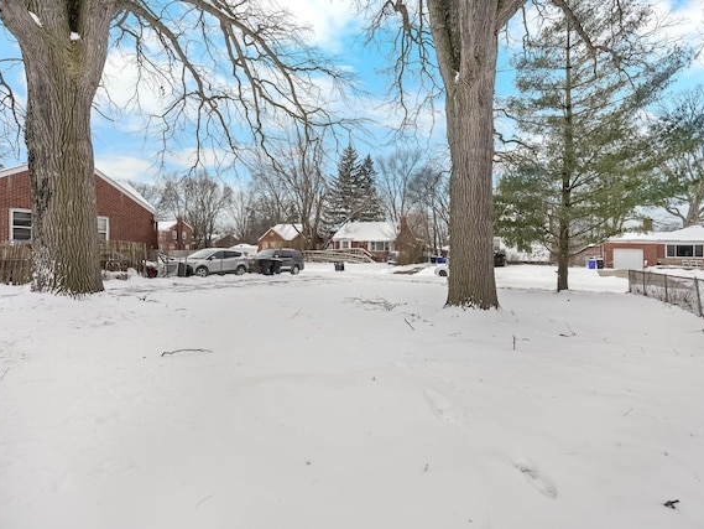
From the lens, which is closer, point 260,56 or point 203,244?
point 260,56

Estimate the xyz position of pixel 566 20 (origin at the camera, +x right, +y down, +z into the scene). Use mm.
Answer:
(6471, -7373, 11513)

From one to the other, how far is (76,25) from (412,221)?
135 ft

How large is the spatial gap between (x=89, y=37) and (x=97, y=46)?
150 millimetres

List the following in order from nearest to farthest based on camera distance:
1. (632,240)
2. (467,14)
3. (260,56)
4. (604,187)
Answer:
1. (467,14)
2. (260,56)
3. (604,187)
4. (632,240)

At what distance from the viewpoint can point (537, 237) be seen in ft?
41.5

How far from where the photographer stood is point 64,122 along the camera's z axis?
6226 mm

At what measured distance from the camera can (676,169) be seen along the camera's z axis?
35.2 ft

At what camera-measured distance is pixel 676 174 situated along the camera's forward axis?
1071cm

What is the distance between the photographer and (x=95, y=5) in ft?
20.9

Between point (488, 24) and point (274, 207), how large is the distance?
171 feet

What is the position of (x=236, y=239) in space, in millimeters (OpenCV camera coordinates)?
(-18956, -4125, 64580)

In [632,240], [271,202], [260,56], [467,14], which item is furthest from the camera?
[271,202]

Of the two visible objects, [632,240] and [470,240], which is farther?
[632,240]

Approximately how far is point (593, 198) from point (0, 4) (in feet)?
45.0

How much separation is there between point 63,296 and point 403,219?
37993mm

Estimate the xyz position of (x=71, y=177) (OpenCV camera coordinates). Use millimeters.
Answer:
(-4386, -1358, 6196)

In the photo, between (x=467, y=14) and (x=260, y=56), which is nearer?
(x=467, y=14)

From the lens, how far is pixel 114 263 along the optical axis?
561 inches

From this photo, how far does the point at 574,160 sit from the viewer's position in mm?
11515

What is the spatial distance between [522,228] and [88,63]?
11.8 m

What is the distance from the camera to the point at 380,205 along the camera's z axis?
52.5m

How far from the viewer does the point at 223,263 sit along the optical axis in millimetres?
18492
